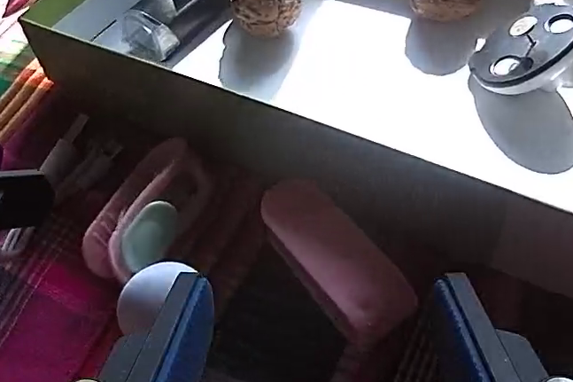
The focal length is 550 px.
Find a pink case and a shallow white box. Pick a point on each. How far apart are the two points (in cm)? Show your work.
Pink case: at (343, 268), depth ≈ 13.3 cm
Shallow white box: at (362, 136), depth ≈ 13.5 cm
Gap in the image plane ≈ 3.3 cm
Depth gap = 13.5 − 13.3 = 0.2 cm
Total distance = √(gap in the image plane² + depth gap²) = √(3.3² + 0.2²) = 3.3 cm
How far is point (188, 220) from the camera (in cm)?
15.5
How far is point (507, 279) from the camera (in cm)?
14.3
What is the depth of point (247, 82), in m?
0.208
